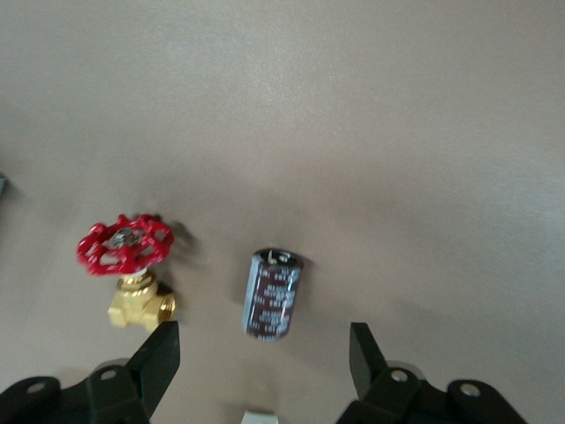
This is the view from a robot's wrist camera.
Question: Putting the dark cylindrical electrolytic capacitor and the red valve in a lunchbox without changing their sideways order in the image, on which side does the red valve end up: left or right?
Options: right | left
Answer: left

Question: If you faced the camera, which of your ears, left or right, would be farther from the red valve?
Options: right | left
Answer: left

